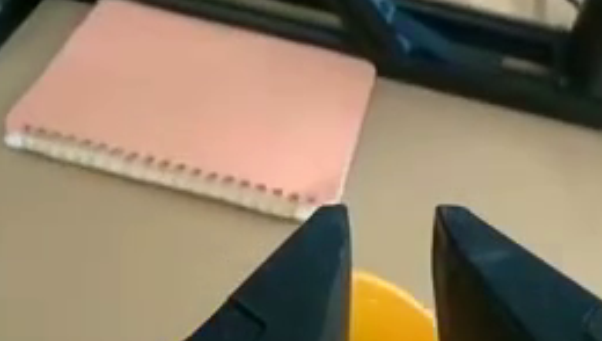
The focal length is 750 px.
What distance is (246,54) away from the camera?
1.764ft

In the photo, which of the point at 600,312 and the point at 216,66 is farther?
the point at 216,66

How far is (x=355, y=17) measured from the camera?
20.59 inches

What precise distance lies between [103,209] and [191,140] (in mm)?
71

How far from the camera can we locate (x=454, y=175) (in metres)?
0.477

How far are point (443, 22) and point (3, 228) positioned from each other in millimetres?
336

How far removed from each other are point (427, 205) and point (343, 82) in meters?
0.117

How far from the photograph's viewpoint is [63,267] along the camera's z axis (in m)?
0.403

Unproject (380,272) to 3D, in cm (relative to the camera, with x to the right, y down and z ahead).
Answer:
(4.5, 5.6, 41.9)

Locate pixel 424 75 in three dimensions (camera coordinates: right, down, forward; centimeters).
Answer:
(8.8, -6.7, 52.6)

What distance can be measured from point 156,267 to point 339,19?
0.738 ft

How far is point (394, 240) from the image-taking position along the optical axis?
0.435 metres

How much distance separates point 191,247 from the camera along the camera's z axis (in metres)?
0.420

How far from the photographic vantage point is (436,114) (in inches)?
20.21

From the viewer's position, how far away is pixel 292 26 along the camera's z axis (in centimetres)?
55.4

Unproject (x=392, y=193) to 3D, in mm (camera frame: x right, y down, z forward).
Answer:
(57, 14, 461)

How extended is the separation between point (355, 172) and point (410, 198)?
0.126ft

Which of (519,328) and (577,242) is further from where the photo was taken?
(577,242)

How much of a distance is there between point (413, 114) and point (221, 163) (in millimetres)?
139

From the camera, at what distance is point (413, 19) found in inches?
22.13

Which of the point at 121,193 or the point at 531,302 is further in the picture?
the point at 121,193
